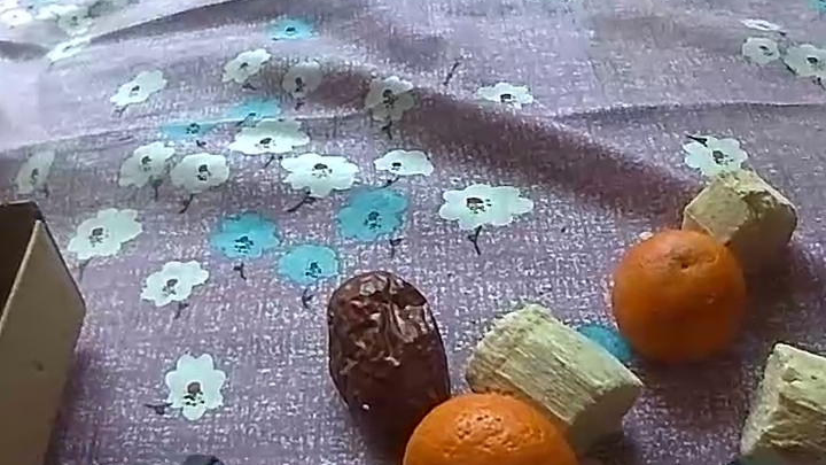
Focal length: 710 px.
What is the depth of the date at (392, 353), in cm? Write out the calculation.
Real size ≈ 2.7 cm
Endpoints: (332, 378), (440, 334)
Size in the image = √((440 − 332)² + (378 − 334)²) = 117 px
Distance = focal length × real size ÷ size in the image = 710 × 2.7 ÷ 117 = 16.4 cm
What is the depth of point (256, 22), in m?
0.32
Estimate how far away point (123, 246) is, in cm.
21.4
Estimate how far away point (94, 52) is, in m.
0.31
